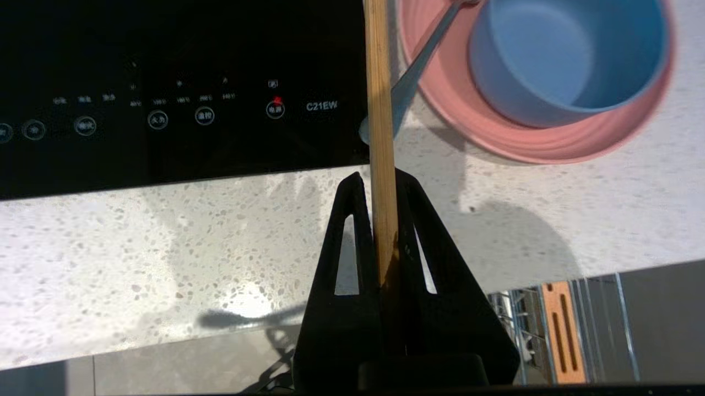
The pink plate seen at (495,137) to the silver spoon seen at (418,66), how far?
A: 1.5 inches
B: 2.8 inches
B
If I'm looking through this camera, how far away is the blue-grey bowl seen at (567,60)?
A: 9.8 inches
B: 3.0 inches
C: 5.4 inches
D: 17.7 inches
A
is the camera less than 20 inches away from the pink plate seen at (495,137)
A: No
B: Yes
B
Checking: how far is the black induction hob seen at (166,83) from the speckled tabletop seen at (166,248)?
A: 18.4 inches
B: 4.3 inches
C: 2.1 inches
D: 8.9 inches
B
